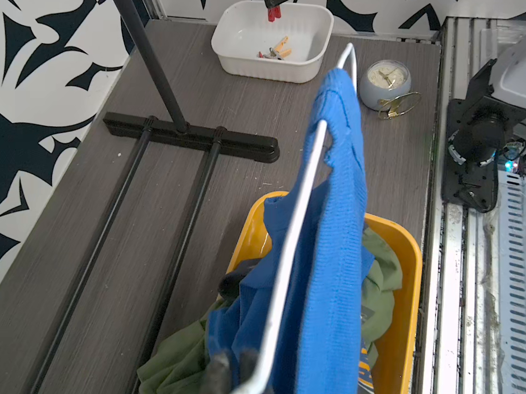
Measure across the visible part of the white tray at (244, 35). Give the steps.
Physical span ≈ 24.7 cm
Edges: (214, 31), (326, 46)
Span in the image = √((326 − 214)² + (46 − 31)²) = 113 px
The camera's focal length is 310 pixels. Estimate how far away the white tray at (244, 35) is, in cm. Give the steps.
Depth = focal length × physical span ÷ span in the image = 310 × 24.7 ÷ 113 = 67.8 cm
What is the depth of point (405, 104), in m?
0.594
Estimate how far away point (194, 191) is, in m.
0.594
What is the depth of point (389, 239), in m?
0.446
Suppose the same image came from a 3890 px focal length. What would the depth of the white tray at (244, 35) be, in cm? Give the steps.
Depth = focal length × physical span ÷ span in the image = 3890 × 24.7 ÷ 113 = 850.3 cm
